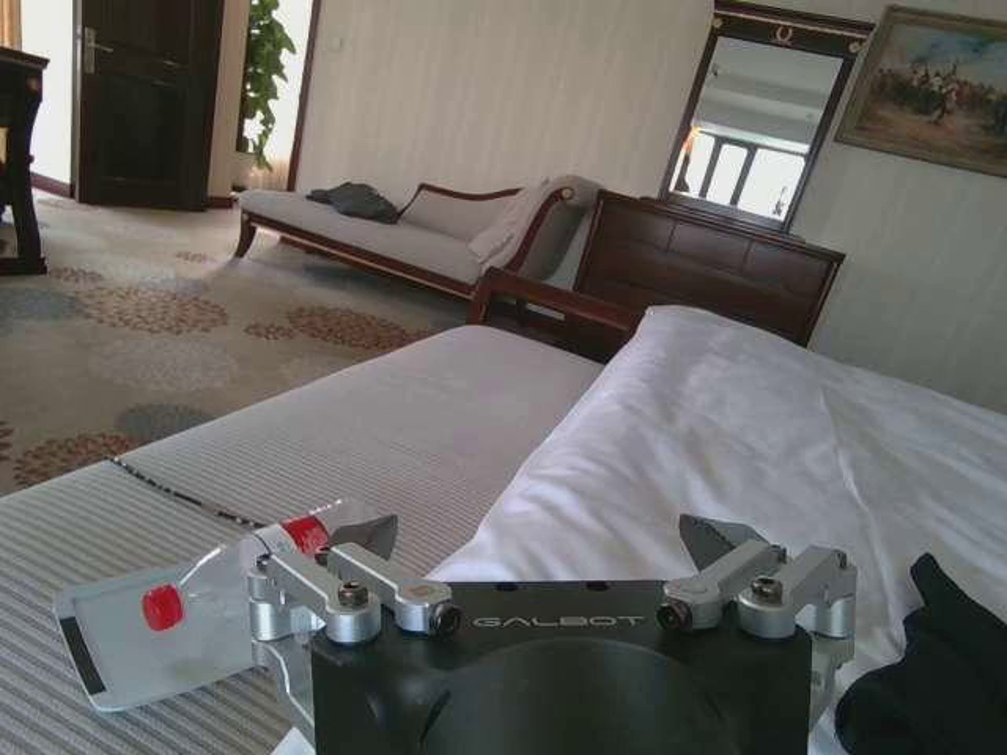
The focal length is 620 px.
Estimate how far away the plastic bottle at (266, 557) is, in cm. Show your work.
True size ≈ 20.2 cm
Opposite edges: (153, 630), (354, 502)
Apparent size = √((354 − 153)² + (630 − 502)²) = 238 px
Distance from the camera = focal length × true size ÷ apparent size = 620 × 20.2 ÷ 238 = 52.6 cm
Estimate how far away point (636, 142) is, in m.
3.356
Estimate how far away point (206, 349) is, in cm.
216.7
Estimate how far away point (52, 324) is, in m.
2.043
